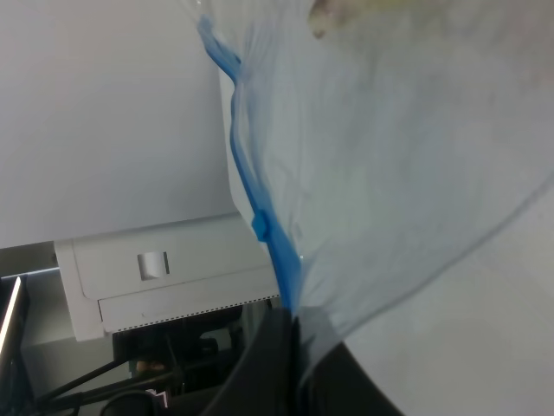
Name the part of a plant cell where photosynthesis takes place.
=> The chloroplast
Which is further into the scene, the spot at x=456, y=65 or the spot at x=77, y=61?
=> The spot at x=77, y=61
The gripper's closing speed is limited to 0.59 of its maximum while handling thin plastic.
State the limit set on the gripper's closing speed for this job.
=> The closing speed is limited to 0.59 of its maximum.
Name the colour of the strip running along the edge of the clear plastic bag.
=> Bright blue
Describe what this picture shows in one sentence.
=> A dark gripper pinches a see-through plastic bag above a pale surface, with a white boxy appliance and some dark clutter on the left.
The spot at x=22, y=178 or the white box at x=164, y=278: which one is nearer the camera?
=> The spot at x=22, y=178
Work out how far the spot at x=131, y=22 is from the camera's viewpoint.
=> Around 65.6 cm
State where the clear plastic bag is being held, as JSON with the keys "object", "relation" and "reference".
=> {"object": "clear plastic bag", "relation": "in", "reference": "dark gripper"}
